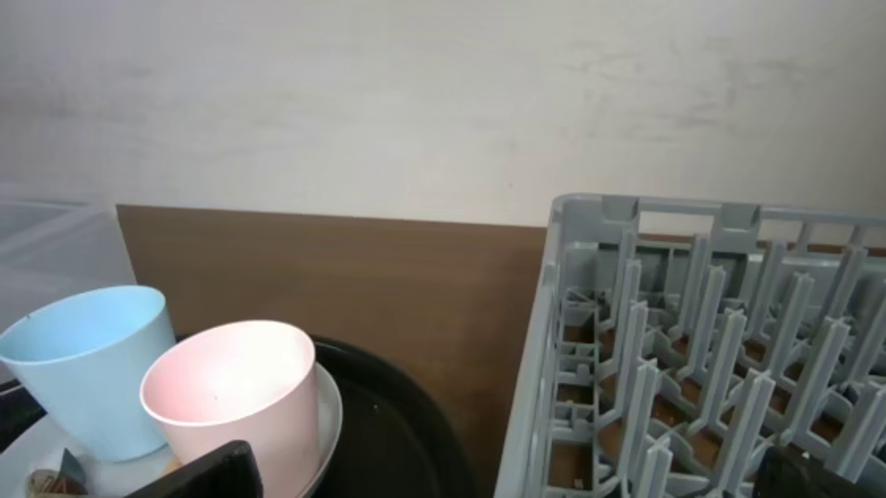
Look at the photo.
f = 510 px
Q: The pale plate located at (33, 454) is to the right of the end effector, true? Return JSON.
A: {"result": false}
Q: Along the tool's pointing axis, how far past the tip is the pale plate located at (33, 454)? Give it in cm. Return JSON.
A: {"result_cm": 15.1}
